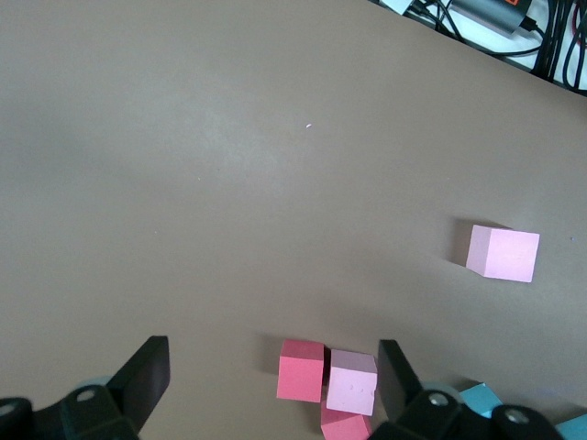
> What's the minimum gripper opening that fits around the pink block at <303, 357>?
5.9 centimeters
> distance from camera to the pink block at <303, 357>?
48.3 centimeters
